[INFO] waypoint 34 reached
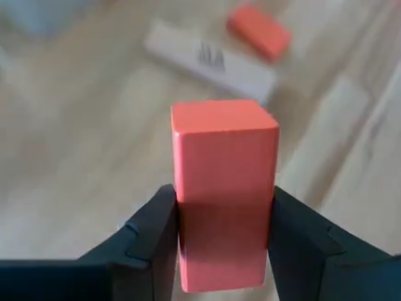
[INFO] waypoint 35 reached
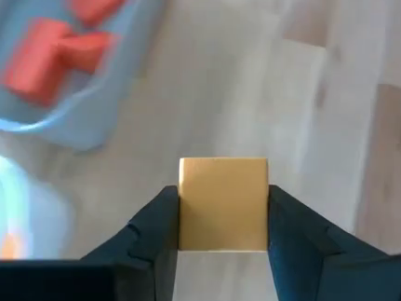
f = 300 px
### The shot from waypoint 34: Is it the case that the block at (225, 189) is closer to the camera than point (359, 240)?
no

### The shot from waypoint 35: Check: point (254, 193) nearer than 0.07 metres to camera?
no

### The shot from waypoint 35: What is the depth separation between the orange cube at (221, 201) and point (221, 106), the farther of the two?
Estimated 0.135 metres.

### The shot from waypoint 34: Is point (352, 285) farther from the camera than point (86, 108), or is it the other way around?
Point (86, 108).

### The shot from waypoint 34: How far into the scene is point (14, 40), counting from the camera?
The depth is 0.258 metres.

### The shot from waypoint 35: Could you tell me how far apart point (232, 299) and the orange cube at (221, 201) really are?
That's roughly 0.129 metres.

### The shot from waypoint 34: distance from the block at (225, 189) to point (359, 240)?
About 0.036 metres.

